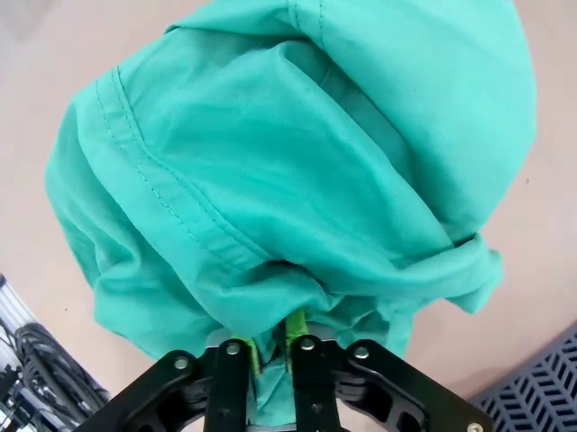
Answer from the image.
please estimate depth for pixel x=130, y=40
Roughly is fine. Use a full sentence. The distance from the camera to pixel x=130, y=40 is 160 mm.
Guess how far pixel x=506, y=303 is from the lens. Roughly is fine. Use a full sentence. Relative to the camera, pixel x=506, y=303 sits at a depth of 198 mm.
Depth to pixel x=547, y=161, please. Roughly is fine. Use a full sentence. The z-distance from the camera to pixel x=547, y=161 is 163 mm.
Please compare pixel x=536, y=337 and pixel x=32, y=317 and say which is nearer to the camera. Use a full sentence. Between pixel x=536, y=337 and pixel x=32, y=317, the one that comes first in depth is pixel x=536, y=337.
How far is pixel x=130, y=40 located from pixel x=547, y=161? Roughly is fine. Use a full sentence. In the real scene, pixel x=130, y=40 and pixel x=547, y=161 are separated by 273 mm, point to point.
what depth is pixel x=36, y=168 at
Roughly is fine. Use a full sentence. From the viewpoint of this photo, pixel x=36, y=168 is 190 mm away.
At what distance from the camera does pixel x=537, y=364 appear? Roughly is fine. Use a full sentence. From where the picture was taken, pixel x=537, y=364 is about 205 mm away.
